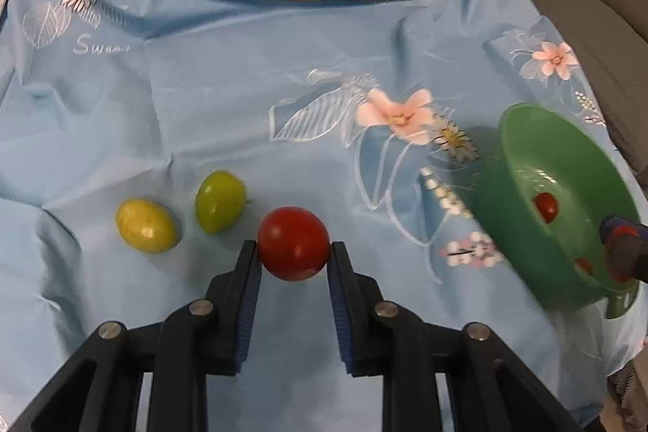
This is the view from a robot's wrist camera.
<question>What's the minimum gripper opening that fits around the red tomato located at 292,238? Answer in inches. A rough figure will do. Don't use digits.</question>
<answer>one inch</answer>
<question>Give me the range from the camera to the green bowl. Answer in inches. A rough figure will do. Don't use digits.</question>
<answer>ten inches</answer>
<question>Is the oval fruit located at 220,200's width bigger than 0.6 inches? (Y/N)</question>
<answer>Y</answer>
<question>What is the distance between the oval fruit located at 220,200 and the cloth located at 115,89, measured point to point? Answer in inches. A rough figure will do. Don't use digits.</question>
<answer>seven inches</answer>
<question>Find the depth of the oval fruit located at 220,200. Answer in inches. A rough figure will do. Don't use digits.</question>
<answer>eight inches</answer>
